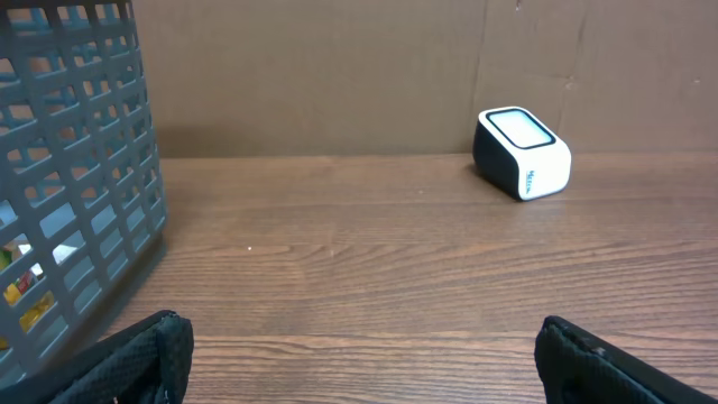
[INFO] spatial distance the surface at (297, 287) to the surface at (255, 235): 0.110m
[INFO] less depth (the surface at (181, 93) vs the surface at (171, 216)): the surface at (171, 216)
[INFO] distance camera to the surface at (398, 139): 0.621m
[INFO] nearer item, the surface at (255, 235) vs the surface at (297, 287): the surface at (297, 287)
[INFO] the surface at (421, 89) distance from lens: 0.577m
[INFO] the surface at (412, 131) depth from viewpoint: 0.613m
